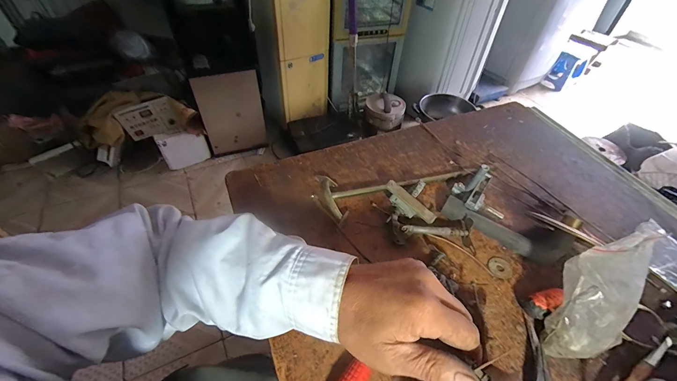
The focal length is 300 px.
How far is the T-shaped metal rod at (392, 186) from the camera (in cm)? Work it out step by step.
Endpoints: (315, 176), (471, 171)
True span: about 23.4 cm
Apparent span = sqrt((471 - 315)^2 + (176 - 171)^2) = 156 px
Depth = focal length * true span / apparent span = 300 * 23.4 / 156 = 45.0 cm
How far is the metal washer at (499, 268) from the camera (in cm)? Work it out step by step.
Endpoints: (487, 268), (511, 268)
True span: about 3.0 cm
Apparent span = 511 - 487 = 24 px
Depth = focal length * true span / apparent span = 300 * 3.0 / 24 = 37.5 cm
